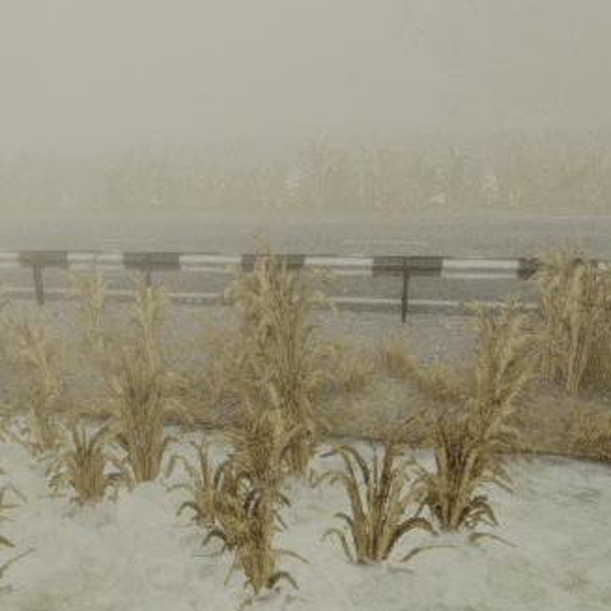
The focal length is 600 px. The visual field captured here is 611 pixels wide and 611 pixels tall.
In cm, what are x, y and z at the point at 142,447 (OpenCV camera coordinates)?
(-155, 135, 546)

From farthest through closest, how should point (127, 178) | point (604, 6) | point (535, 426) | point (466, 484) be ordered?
1. point (604, 6)
2. point (127, 178)
3. point (535, 426)
4. point (466, 484)

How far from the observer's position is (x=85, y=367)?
7.50 metres

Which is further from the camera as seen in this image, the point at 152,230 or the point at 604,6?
the point at 604,6

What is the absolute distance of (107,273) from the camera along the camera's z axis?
1112 cm

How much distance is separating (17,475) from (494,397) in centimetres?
507

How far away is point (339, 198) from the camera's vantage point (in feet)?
63.0

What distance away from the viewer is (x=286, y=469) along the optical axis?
6.05 m

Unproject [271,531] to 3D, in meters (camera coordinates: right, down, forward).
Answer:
(-0.25, 1.59, 4.14)

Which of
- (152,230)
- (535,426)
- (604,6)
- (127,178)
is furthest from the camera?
(604,6)

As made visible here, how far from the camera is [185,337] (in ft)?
26.5

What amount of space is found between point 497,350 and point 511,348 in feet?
0.41

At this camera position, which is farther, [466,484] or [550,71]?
[550,71]

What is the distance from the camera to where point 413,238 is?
1342 cm

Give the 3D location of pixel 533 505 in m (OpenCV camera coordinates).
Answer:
(2.10, 1.90, 5.94)

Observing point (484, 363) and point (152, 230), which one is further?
point (152, 230)

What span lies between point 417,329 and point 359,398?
2357 millimetres

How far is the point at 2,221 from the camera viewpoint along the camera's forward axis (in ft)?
55.8

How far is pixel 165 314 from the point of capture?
946 centimetres

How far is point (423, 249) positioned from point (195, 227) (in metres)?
6.00
